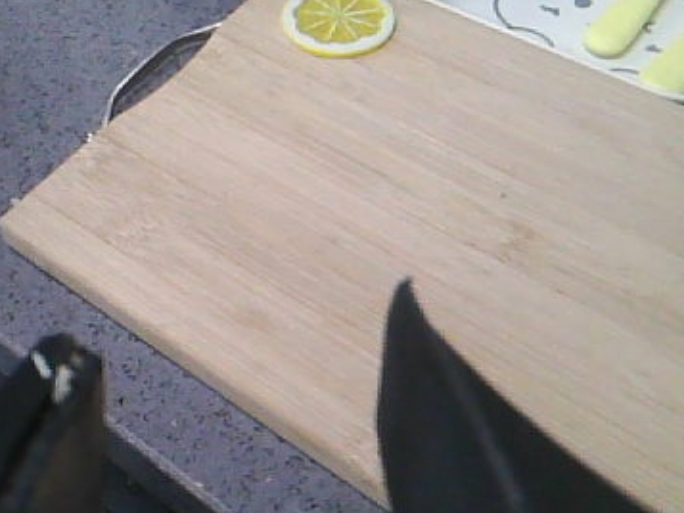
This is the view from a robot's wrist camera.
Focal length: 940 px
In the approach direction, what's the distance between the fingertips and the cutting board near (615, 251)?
around 25.0 centimetres
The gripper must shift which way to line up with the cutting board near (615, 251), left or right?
right
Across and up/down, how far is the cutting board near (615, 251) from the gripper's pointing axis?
right: 15.8 centimetres, then down: 10.8 centimetres
